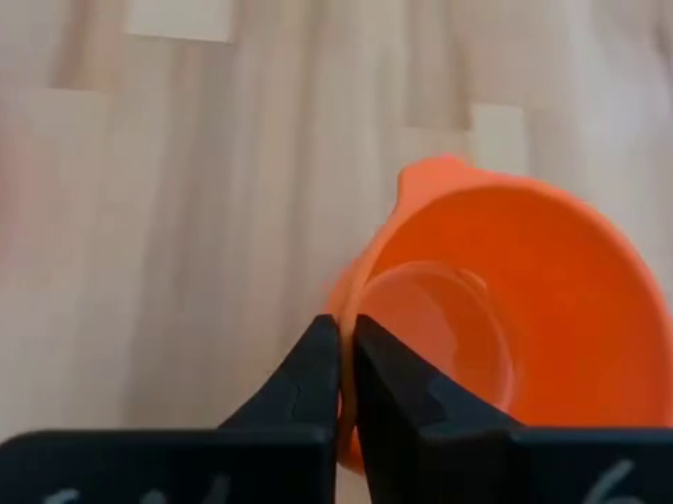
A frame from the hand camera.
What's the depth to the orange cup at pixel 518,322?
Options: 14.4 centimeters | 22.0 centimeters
14.4 centimeters
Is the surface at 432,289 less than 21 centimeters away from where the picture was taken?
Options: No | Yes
Yes
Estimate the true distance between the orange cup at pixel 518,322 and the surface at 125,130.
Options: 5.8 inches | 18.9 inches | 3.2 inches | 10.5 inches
5.8 inches
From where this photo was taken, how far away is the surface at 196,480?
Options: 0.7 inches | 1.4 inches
1.4 inches
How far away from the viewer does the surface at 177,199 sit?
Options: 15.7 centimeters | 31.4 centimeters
15.7 centimeters
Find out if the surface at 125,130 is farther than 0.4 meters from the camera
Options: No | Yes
No
